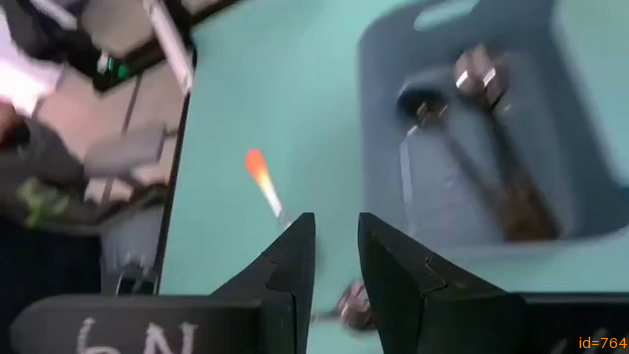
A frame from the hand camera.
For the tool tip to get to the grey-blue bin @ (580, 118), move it 166mm to the right, 17mm up and 111mm forward.
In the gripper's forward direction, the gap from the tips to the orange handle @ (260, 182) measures 240mm.
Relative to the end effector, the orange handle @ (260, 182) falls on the left.
